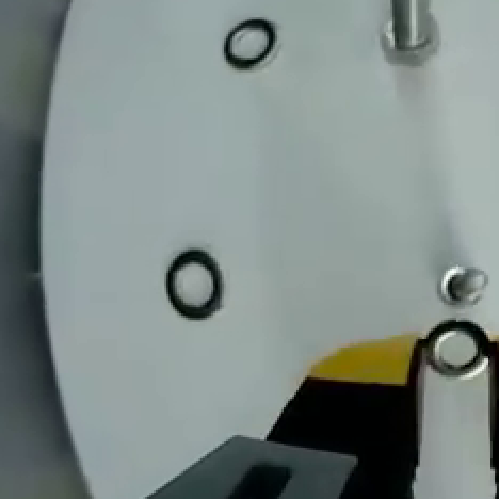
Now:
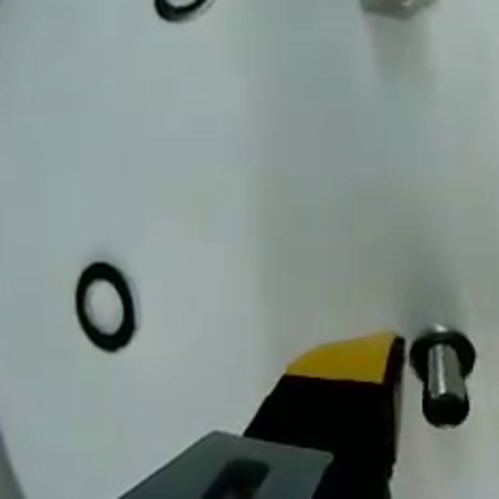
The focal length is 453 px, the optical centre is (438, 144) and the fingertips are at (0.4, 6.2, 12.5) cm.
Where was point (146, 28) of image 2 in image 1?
[215, 76]
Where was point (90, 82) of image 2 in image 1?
[169, 116]
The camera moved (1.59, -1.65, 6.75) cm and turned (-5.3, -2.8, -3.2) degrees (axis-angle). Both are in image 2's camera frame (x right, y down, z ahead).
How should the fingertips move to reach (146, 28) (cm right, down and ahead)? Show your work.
Match in image 1: (215, 76)
Lens distortion: too large to triangulate
Estimated depth: about 16.2 cm
Right of the camera: about -12.7 cm
Down from the camera: about -5.0 cm
Offset = (right, down, depth) - fingertips = (-12.7, -5.0, 16.2) - (0.4, 6.2, 12.5) = (-13.1, -11.2, 3.7) cm
If I closed now, would that point be between the fingertips? no
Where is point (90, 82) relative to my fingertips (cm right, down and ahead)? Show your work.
Match in image 1: (169, 116)
Lens distortion: too large to triangulate
Estimated depth: about 15.5 cm
Right of the camera: about -15.3 cm
Down from the camera: about -2.7 cm
Offset = (right, down, depth) - fingertips = (-15.3, -2.7, 15.5) - (0.4, 6.2, 12.5) = (-15.7, -8.9, 3.0) cm
If I closed now, would that point be between the fingertips? no
